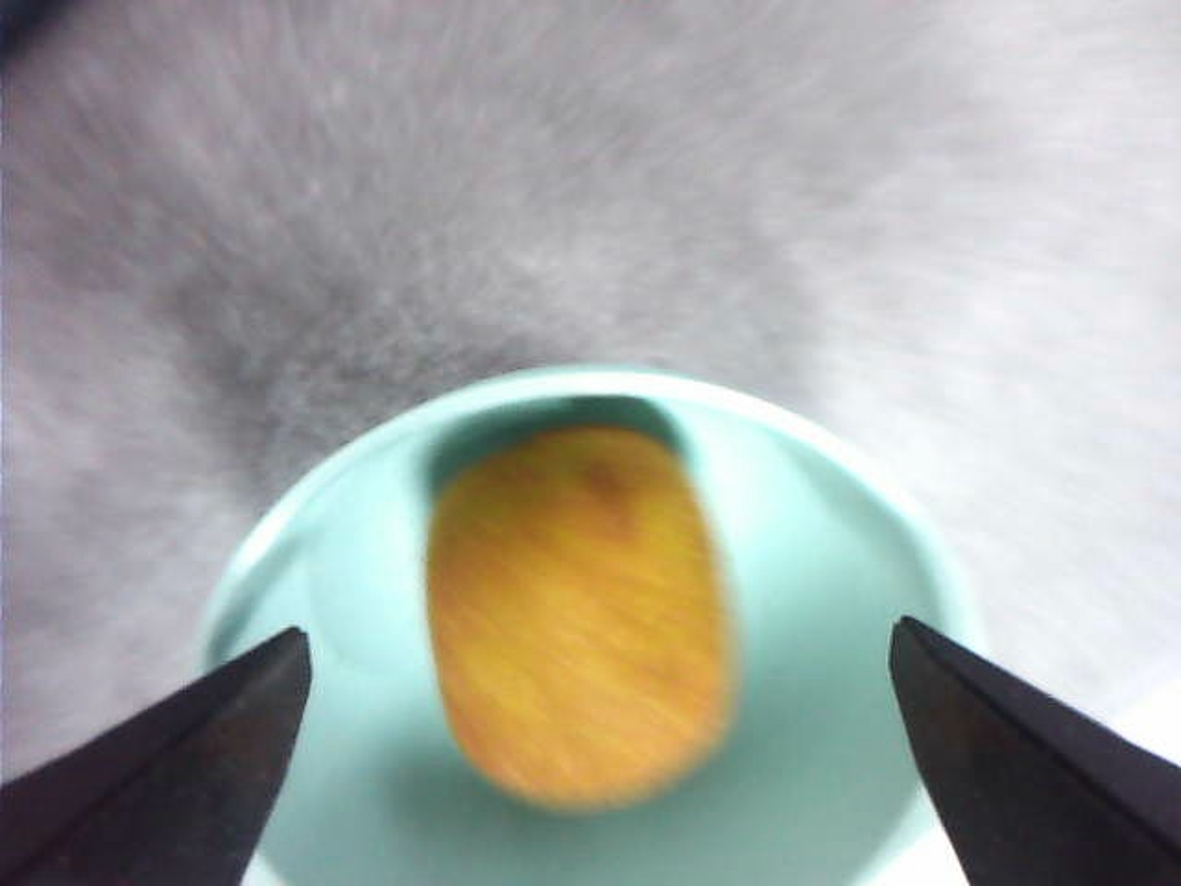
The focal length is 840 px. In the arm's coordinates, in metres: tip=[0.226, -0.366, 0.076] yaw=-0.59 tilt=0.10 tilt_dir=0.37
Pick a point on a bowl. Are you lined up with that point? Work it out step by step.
Bowl: at (809, 798)
Where the gripper would land: (605, 603)
Gap right in the image ≈ 0.040 m
Gap up in the image ≈ -0.051 m
Image right, in the arm's axes = (cos(yaw), sin(yaw)) = (cos(-0.59), sin(-0.59)) = (0.831, -0.556)
Image up, in the arm's axes = (-sin(yaw), cos(yaw)) = (0.556, 0.831)
Move = gap right × image right + gap up × image up = 0.040 × (0.831, -0.556) + (-0.051) × (0.556, 0.831) = (0.005, -0.065) m
New position = tip + move = (0.226, -0.366) + (0.005, -0.065) = (0.231, -0.431) m
Length of the move = √(0.005² + (-0.065)²) = 0.065 m
Lined up (within 0.02 m)? 0.065 ≥ 0.02, so no
